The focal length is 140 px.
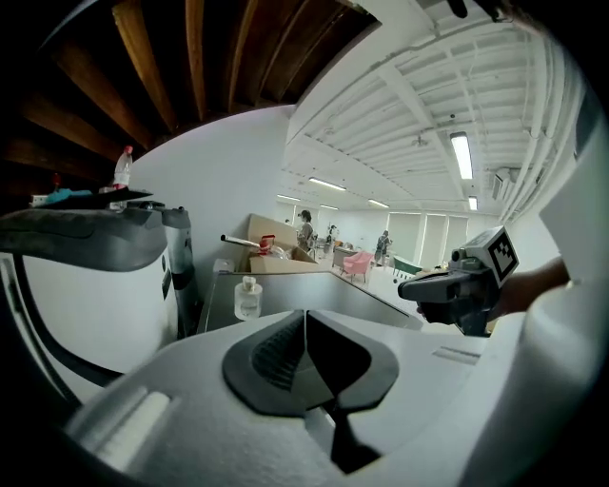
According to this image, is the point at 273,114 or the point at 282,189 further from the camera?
the point at 282,189

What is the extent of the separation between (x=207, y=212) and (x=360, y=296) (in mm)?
1460

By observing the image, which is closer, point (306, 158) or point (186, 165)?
point (186, 165)

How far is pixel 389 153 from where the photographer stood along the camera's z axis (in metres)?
2.200

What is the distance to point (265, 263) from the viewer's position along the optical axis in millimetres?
817

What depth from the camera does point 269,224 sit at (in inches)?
60.22

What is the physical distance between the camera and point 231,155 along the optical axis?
1231 millimetres

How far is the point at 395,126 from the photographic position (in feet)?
4.868

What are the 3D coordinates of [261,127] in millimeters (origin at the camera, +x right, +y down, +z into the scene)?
(-466, -1251, 1299)

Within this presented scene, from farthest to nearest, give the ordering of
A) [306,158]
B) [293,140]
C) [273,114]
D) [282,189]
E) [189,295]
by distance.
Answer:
[282,189] > [306,158] > [293,140] > [273,114] > [189,295]

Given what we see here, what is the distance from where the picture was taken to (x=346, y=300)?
1.601 ft

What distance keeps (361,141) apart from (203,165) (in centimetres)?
238.2

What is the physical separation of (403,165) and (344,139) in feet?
4.811

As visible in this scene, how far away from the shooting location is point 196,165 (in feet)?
3.555

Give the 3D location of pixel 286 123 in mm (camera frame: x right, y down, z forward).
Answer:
(-205, -1449, 1453)

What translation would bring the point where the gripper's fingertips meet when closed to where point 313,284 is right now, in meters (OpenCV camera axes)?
(0.033, 0.127, 0.479)

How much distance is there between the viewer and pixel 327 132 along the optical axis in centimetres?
201.9

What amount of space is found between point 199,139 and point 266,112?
0.796 meters

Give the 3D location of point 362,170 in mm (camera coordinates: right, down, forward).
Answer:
(1421, -1743, 3164)

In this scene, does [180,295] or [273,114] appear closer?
[180,295]

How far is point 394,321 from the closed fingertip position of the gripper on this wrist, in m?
0.412

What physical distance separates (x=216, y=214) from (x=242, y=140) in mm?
815

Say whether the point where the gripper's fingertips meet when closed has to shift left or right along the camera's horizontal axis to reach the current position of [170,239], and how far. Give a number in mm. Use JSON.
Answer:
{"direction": "left", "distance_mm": 818}

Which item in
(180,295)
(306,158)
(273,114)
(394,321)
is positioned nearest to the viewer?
(394,321)

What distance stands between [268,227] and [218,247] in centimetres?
57.3

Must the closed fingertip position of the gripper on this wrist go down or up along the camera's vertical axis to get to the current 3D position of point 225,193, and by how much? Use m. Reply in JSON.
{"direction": "up", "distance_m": 0.540}

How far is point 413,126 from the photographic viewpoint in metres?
1.330
